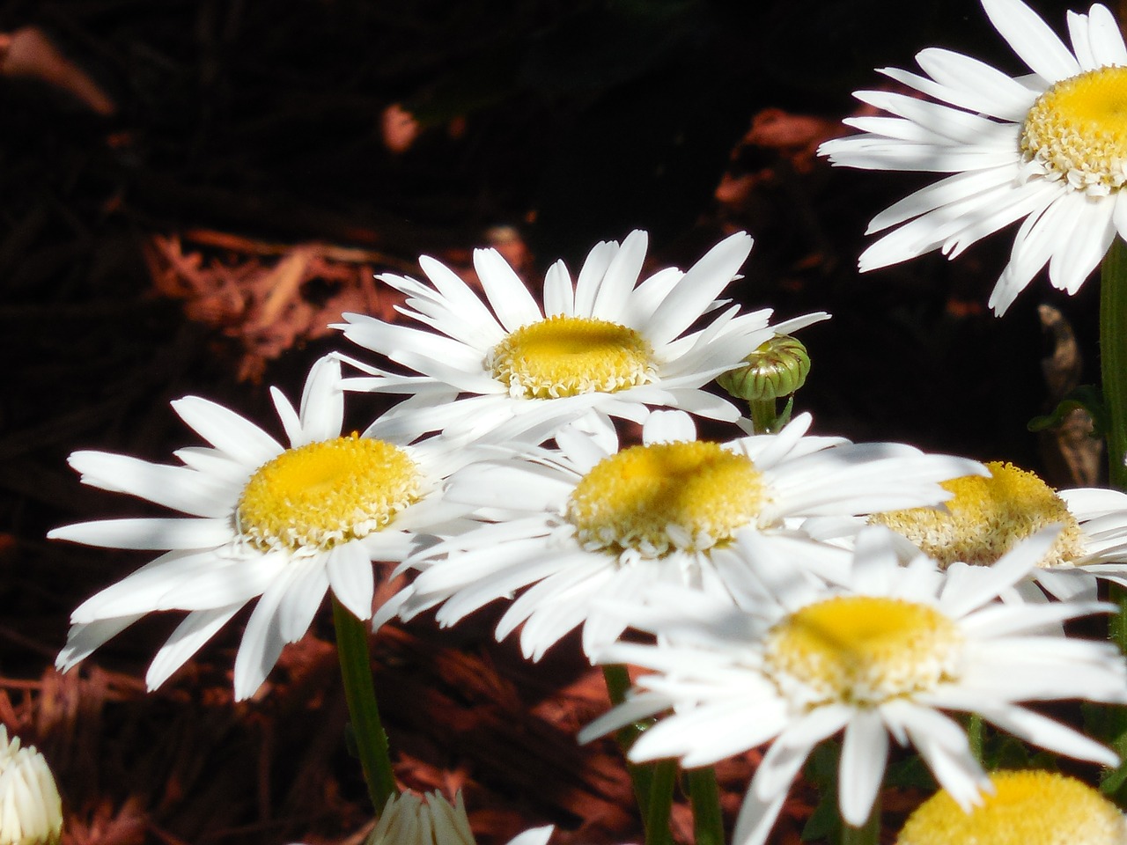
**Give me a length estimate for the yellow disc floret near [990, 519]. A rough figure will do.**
3 cm.

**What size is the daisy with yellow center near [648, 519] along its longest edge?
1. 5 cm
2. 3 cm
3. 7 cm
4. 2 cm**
3

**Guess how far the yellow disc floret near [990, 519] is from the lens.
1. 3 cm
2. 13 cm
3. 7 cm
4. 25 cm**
4

